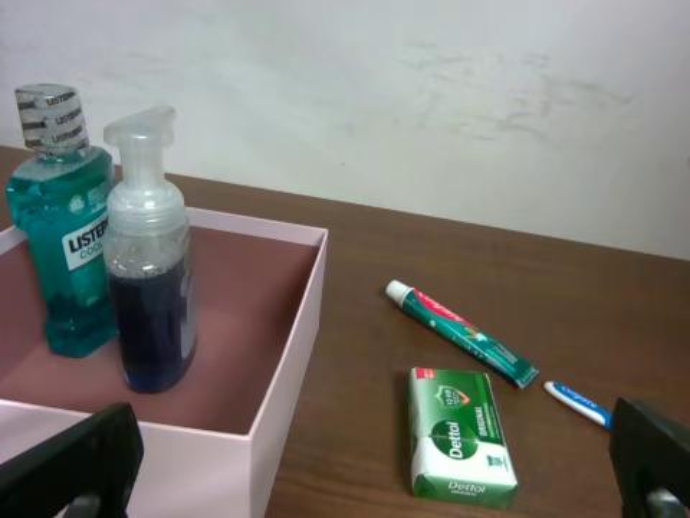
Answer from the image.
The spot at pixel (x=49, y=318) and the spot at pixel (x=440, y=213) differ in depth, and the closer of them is the spot at pixel (x=49, y=318).
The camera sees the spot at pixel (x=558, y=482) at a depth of 28 cm.
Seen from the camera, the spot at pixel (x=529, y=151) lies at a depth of 56 cm.
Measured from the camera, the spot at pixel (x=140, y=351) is 29 cm away.
